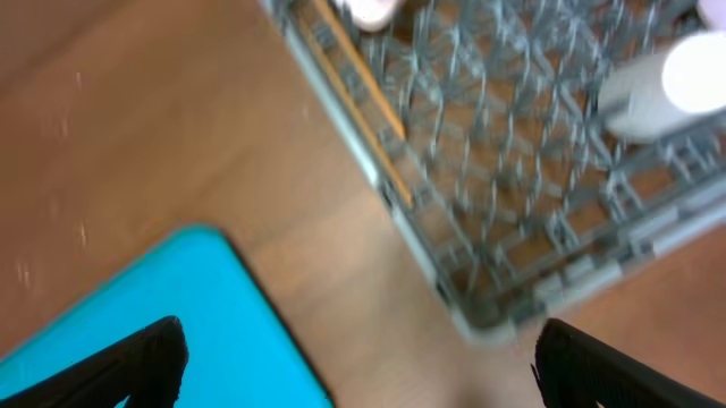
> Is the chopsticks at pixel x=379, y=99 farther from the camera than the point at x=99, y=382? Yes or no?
yes
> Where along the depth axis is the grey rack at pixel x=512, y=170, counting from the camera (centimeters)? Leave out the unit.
39.5
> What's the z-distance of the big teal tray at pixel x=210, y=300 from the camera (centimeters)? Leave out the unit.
43.8
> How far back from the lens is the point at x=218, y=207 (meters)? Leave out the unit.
0.442
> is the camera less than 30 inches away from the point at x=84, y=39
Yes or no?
yes
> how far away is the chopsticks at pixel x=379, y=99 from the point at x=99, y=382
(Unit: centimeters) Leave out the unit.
36.0
